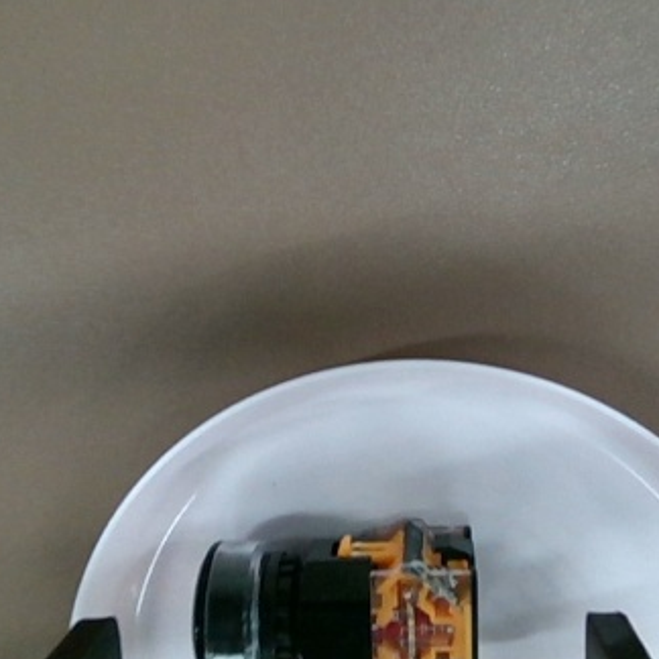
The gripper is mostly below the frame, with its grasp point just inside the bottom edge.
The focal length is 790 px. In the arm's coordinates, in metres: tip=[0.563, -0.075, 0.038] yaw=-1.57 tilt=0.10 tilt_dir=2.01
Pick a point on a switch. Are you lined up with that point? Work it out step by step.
Switch: at (340, 631)
Where the gripper would land: (367, 577)
Gap right in the picture ~ -0.006 m
Gap up in the picture ~ -0.012 m
Picture right, in the arm's axes = (cos(yaw), sin(yaw)) = (cos(-1.57), sin(-1.57)) = (0.001, -1.000)
Picture up, in the arm's axes = (-sin(yaw), cos(yaw)) = (1.000, 0.001)
Move = gap right * picture right + gap up * picture up = -0.006 * (0.001, -1.000) + (-0.012) * (1.000, 0.001) = (-0.012, 0.006) m
New position = tip + move = (0.563, -0.075) + (-0.012, 0.006) = (0.551, -0.069) m
Distance to move = sqrt((-0.012)**2 + 0.006**2) = 0.013 m
Lined up (within 0.02 m)? 0.013 < 0.02, so yes
